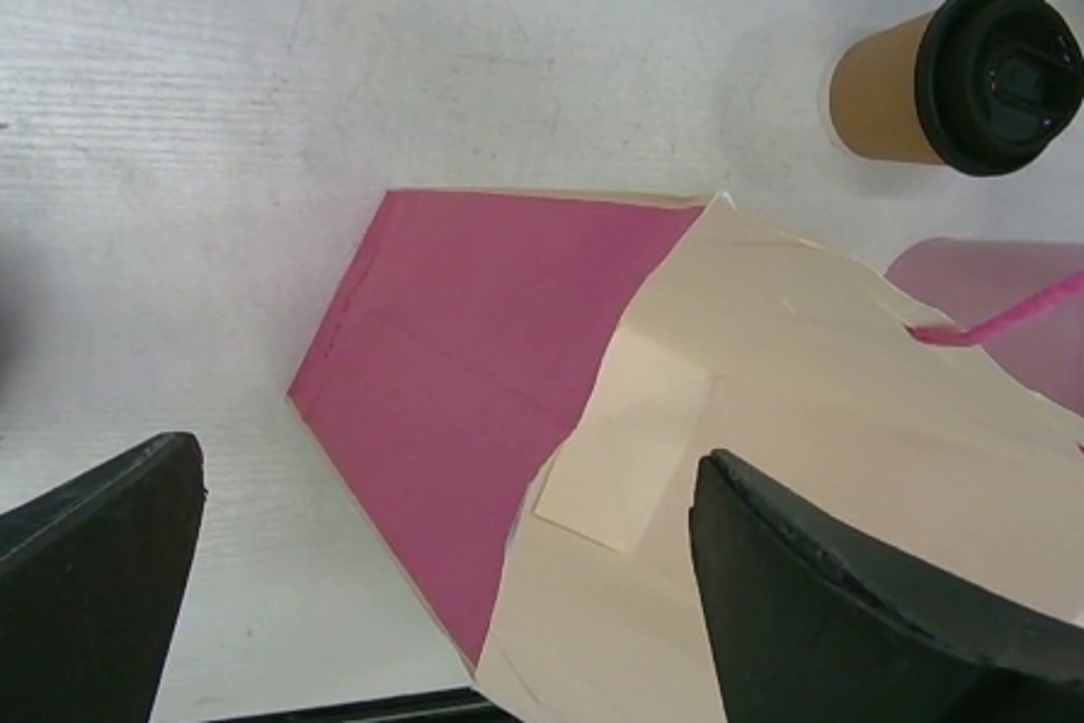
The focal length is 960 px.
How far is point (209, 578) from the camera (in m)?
0.439
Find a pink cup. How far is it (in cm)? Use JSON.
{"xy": [1070, 353], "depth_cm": 43.4}
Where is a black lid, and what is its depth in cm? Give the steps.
Pixel: (1000, 61)
Endpoints: (929, 140), (1058, 12)
Apparent span = √((1058 − 929)² + (140 − 12)²) = 182 px
True span ≈ 8.3 cm
Distance from the camera = focal length × true span / apparent span = 960 × 8.3 / 182 = 43.8 cm
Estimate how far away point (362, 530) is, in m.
0.462
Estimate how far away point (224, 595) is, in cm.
44.3
